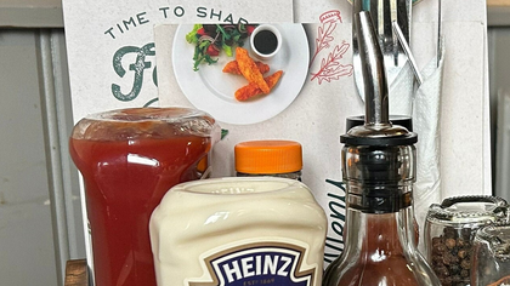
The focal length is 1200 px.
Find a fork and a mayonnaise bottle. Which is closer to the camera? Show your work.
Fork: pixel (381, 13), depth: about 69.1 cm
Mayonnaise bottle: pixel (237, 255), depth: about 52.5 cm
Depths: 52.5 < 69.1
Closer: mayonnaise bottle
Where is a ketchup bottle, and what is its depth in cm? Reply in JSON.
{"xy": [129, 204], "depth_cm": 56.0}
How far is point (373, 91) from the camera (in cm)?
58.4
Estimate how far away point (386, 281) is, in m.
0.569
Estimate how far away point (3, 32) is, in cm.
72.2
